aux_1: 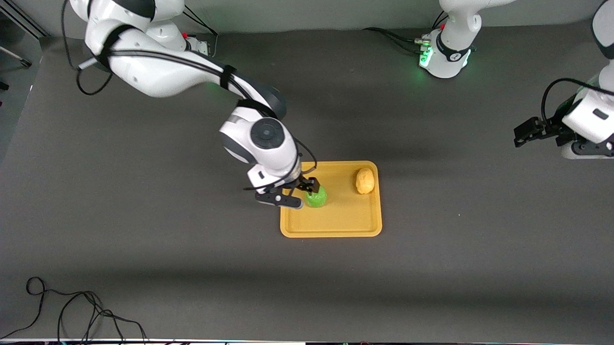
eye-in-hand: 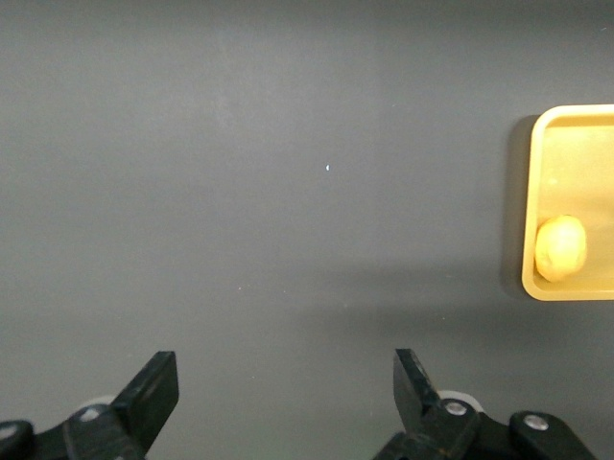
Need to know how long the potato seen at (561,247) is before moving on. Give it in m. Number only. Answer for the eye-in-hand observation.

0.086

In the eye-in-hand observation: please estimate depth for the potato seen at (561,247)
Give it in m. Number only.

0.479

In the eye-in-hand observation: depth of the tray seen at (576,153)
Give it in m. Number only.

0.507

